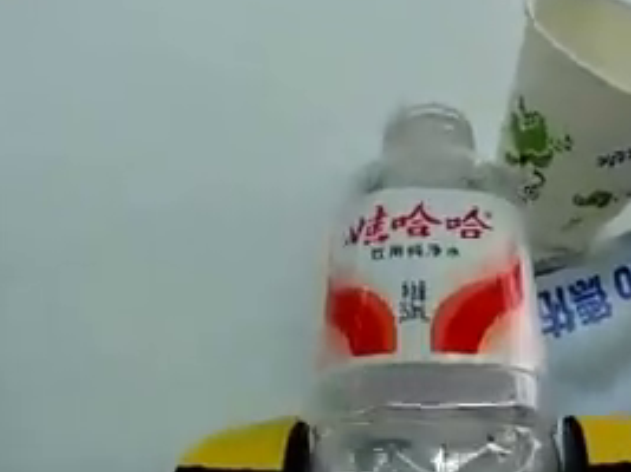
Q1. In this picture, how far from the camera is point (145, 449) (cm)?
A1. 13.9 cm

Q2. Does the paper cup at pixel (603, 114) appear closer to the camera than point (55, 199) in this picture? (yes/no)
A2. yes

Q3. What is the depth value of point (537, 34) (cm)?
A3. 12.7 cm

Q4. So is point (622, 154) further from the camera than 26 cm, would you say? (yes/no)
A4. no

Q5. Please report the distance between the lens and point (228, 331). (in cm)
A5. 16.2 cm

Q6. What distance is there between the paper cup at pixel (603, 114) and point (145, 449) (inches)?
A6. 6.7 in

